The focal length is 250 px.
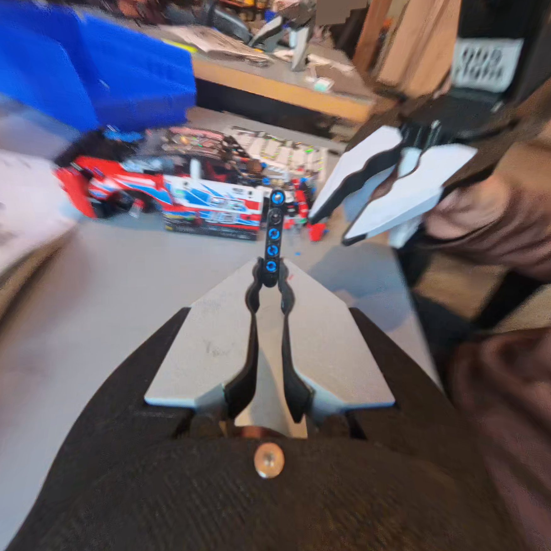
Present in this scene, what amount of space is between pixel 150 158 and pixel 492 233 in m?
0.34

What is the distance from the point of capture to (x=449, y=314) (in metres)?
0.37

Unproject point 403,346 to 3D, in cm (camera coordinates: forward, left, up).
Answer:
(22.0, -11.2, -6.2)

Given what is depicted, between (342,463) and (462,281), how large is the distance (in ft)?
5.68

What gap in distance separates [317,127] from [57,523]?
70.5cm

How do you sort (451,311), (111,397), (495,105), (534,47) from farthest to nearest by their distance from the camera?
1. (451,311)
2. (495,105)
3. (534,47)
4. (111,397)

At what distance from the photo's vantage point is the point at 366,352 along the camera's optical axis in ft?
0.25

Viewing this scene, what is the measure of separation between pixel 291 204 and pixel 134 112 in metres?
0.29

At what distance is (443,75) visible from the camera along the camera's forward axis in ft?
14.20

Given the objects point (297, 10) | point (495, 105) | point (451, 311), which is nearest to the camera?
point (495, 105)

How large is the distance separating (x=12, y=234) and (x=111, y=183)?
0.09 meters

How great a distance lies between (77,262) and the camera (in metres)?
0.22

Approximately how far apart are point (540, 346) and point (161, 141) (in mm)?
403

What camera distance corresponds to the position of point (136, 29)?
23.71 inches

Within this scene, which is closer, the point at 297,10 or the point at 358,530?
the point at 358,530

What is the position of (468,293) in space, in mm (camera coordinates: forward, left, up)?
(1375, -1036, -97)

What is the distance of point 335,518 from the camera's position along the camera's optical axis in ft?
0.14

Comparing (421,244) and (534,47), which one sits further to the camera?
(421,244)

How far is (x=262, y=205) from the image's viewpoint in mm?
274

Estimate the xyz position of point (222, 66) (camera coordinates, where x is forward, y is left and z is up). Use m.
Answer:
(0.520, 0.108, 0.418)

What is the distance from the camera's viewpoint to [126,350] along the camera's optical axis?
174 mm

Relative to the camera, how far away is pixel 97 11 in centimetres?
61.0

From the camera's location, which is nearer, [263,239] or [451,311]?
[263,239]
